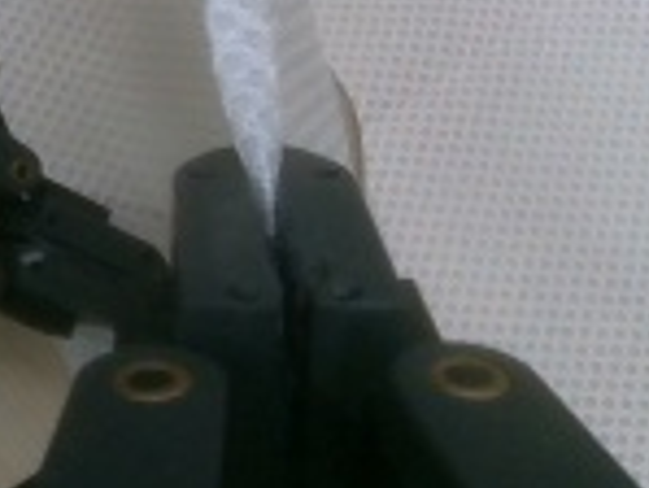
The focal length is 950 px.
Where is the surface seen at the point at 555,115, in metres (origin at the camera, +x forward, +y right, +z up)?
(0.249, 0.057, 0.033)

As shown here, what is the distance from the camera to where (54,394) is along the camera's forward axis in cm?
21.8

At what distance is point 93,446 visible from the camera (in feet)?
0.206

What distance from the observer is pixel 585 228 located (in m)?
0.242

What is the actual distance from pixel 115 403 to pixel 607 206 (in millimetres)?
196

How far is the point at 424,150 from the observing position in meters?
0.243

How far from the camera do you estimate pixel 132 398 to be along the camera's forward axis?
7.0 cm

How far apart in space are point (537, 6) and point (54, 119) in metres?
0.130

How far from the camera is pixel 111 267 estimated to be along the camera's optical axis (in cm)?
18.8

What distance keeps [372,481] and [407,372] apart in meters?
0.012

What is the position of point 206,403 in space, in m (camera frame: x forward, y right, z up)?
(0.069, -0.009, -0.011)

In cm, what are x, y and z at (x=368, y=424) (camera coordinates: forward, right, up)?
(7.9, 0.3, -1.4)

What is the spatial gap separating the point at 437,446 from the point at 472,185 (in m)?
0.180

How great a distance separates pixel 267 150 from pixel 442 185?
141mm

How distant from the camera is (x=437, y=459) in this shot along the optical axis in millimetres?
66

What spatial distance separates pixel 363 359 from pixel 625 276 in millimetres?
173

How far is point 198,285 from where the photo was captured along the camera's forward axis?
8.2 cm

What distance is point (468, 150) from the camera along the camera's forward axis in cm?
24.4
